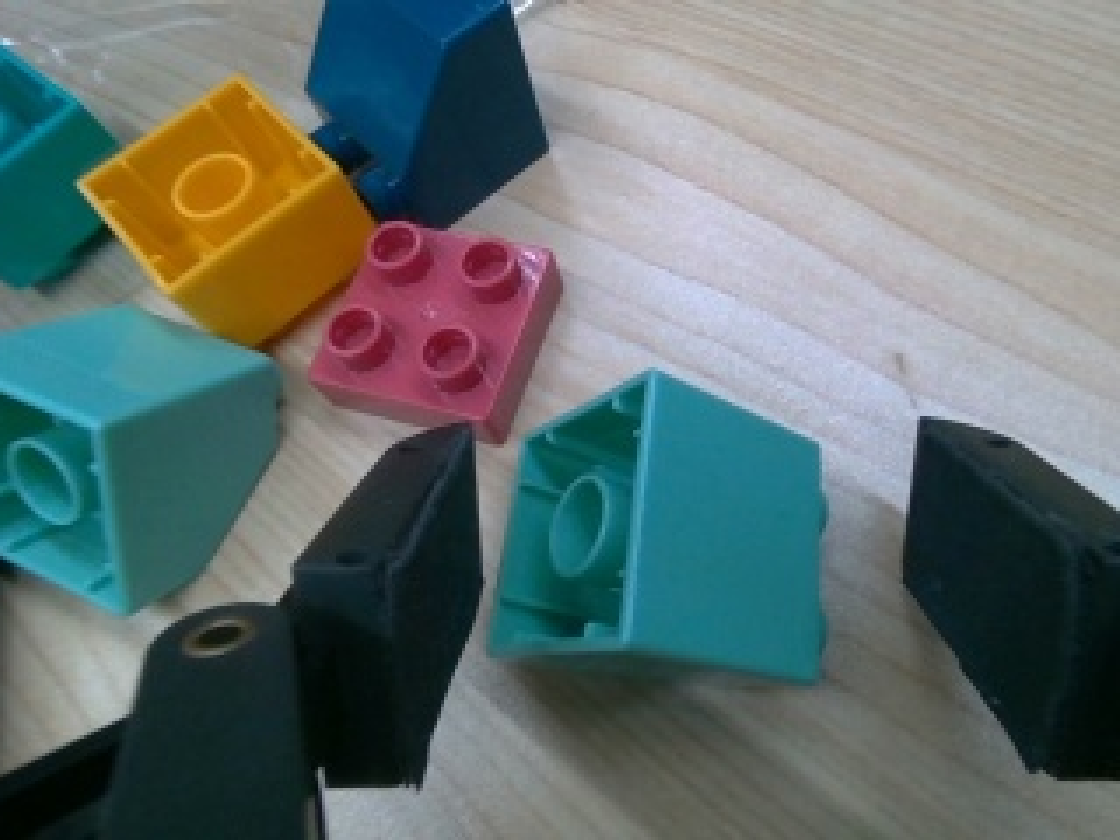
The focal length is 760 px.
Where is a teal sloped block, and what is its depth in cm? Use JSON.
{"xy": [670, 526], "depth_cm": 8.0}
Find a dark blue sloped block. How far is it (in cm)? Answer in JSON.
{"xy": [421, 96], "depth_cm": 11.8}
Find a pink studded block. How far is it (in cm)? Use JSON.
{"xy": [439, 330], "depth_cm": 11.3}
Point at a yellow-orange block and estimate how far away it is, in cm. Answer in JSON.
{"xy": [222, 211], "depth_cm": 11.5}
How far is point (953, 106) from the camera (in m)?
0.137
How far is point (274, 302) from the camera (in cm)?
12.2
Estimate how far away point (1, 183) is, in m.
0.124
